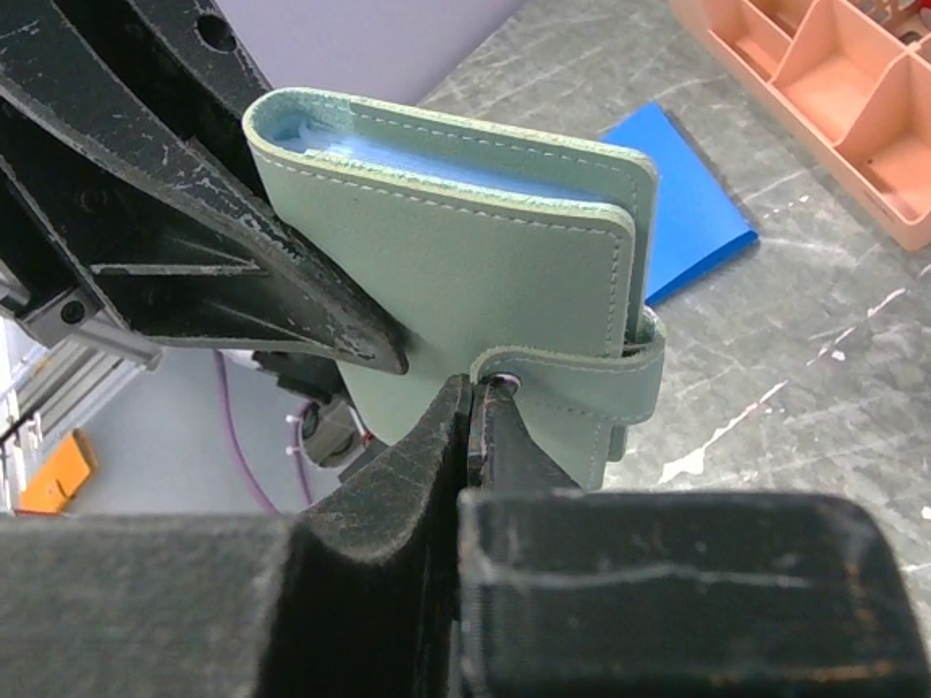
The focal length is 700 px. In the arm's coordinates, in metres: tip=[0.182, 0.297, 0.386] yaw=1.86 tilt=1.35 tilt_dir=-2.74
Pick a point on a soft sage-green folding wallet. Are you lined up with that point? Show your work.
Soft sage-green folding wallet: pixel (482, 220)
Where the gripper would land if lowered vertically: (769, 563)
Offset right in the picture ~ 0.022 m (as if seen from straight overhead; perspective puts the point's pixel left of the landing spot)
Offset up in the picture ~ 0.015 m
Picture right, in the arm's axes = (cos(yaw), sin(yaw)) = (cos(1.86), sin(1.86)) = (-0.285, 0.958)
Picture up, in the arm's axes = (-sin(yaw), cos(yaw)) = (-0.958, -0.285)
Move = offset right * picture right + offset up * picture up = 0.022 * (-0.285, 0.958) + 0.015 * (-0.958, -0.285) = (-0.021, 0.017) m
Target = tip + move = (0.182, 0.297) + (-0.021, 0.017) = (0.161, 0.314) m
Distance to move = sqrt((-0.021)**2 + 0.017**2) = 0.027 m
Lined up (within 0.02 m)? 0.027 >= 0.02, so no
